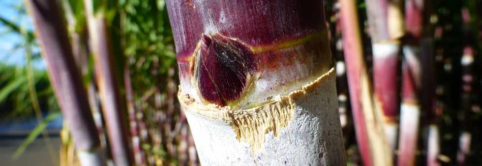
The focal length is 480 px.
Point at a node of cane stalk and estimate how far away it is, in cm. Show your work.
Position in the image: (257, 115)
Edge pixels: (184, 107), (334, 73)
Size in pixels = √((334 − 184)² + (107 − 73)²) = 154 px
Real size ≈ 3.4 cm
Distance = focal length × real size ÷ size in pixels = 480 × 3.4 ÷ 154 = 10.6 cm
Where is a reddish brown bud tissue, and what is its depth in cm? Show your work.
Position in the image: (222, 68)
Edge pixels: (221, 105), (223, 35)
Size in pixels = √((223 − 221)² + (105 − 35)²) = 70 px
Real size ≈ 1.5 cm
Distance = focal length × real size ÷ size in pixels = 480 × 1.5 ÷ 70 = 10.3 cm
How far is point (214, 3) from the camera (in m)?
0.099
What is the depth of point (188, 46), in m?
0.105
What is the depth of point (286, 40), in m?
0.100
